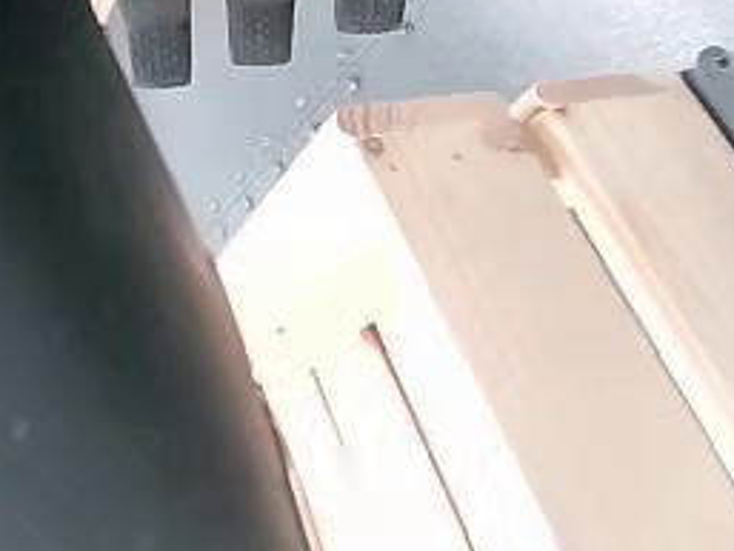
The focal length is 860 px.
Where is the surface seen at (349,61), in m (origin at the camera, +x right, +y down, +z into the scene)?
(-0.008, -0.105, 0.422)

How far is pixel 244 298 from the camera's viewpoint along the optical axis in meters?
0.320

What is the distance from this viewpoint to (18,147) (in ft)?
0.184

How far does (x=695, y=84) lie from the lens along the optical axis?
0.982ft

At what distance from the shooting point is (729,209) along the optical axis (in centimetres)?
29.2

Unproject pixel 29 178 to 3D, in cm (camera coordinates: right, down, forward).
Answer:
(-2.4, -0.7, 5.7)

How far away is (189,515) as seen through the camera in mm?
80

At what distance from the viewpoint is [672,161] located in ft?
0.950

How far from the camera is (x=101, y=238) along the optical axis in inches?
2.52

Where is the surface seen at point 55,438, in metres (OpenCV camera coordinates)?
(-0.025, 0.014, 0.068)

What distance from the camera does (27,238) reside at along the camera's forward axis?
2.29 inches

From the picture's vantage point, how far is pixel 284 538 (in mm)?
93
